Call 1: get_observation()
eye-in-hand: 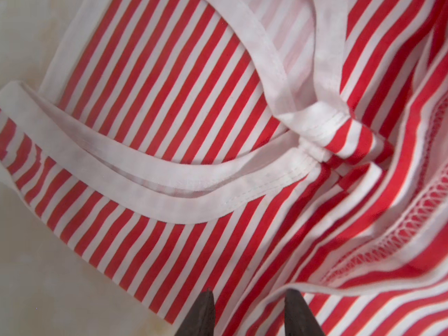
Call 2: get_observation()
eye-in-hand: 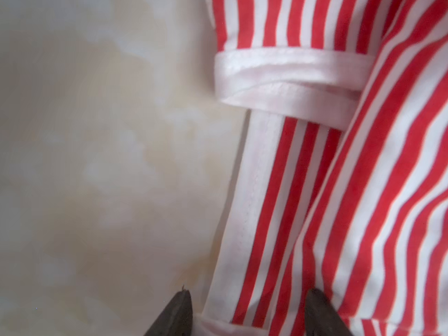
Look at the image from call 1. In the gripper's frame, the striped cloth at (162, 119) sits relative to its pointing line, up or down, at 5.8 centimetres up.
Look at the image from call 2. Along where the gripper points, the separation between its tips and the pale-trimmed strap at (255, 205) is 1.9 centimetres.
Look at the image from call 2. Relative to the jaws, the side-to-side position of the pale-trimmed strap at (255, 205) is 0.6 centimetres to the right.
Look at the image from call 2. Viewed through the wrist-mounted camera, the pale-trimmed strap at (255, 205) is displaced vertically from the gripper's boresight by 3.5 centimetres up.
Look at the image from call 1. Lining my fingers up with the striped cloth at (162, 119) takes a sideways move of 4.1 centimetres to the left.
